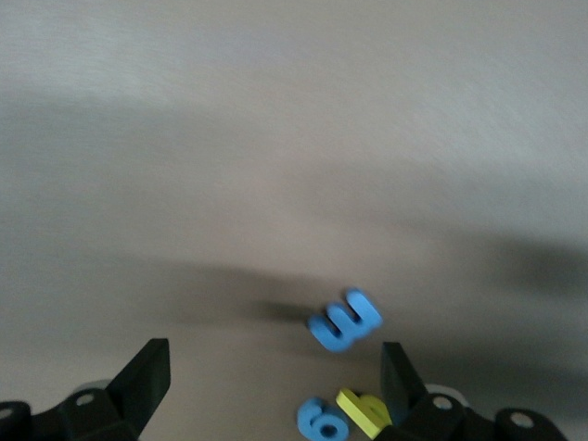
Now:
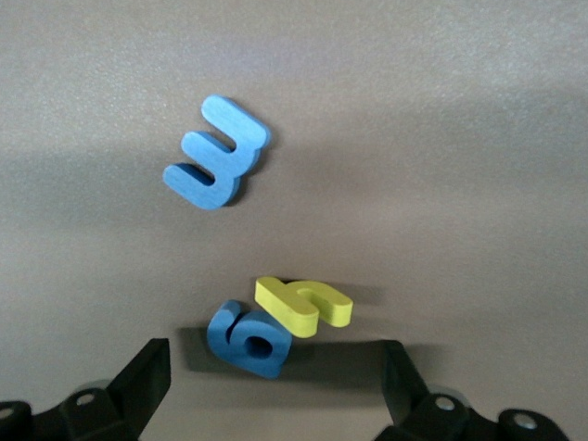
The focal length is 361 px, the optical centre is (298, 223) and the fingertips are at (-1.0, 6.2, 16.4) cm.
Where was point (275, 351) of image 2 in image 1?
[339, 434]
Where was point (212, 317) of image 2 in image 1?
[301, 405]
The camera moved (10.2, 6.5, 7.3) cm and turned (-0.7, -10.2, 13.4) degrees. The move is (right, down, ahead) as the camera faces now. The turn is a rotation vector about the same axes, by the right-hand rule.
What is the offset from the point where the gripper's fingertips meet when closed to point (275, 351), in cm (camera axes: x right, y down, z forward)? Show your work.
Same point in image 1: (339, 434)
Lens distortion: small
Without the rotation = (339, 434) rotated by (0.7, 10.2, -13.4) degrees = (455, 415)
Disparity in x = 455 - 275 = 180 px
Pixels from centre = 455 - 298 = 157 px
Depth = (focal length * move right - pixels from centre * move ahead) / disparity = (361 * 10.2 - 157 * 7.3) / 180 = (3682.2 - 1146.1) / 180 = 2536.1 / 180 = 14.1 cm
Right of the camera = (x - centre x) * depth / focal length = (275 - 298) * 14.1 / 361 = -0.9 cm
Down from the camera = (y - centre y) * depth / focal length = (351 - 223) * 14.1 / 361 = 5.0 cm
Offset = (right, down, depth) - fingertips = (-0.9, 5.0, 14.1) - (-1.0, 6.2, 16.4) = (0.1, -1.2, -2.3) cm
Between the fingers? maybe
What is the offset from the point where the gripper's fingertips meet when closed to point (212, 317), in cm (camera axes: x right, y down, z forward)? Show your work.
Same point in image 1: (301, 405)
Lens distortion: small
Without the rotation = (301, 405) rotated by (0.7, 10.2, -13.4) degrees = (408, 391)
Disparity in x = 408 - 212 = 196 px
Pixels from centre = 408 - 298 = 110 px
Depth = (focal length * move right - pixels from centre * move ahead) / disparity = (361 * 10.2 - 110 * 7.3) / 196 = (3682.2 - 803) / 196 = 2879.2 / 196 = 14.7 cm
Right of the camera = (x - centre x) * depth / focal length = (212 - 298) * 14.7 / 361 = -3.5 cm
Down from the camera = (y - centre y) * depth / focal length = (317 - 223) * 14.7 / 361 = 3.8 cm
Offset = (right, down, depth) - fingertips = (-3.5, 3.8, 14.7) - (-1.0, 6.2, 16.4) = (-2.5, -2.4, -1.7) cm
Between the fingers? no
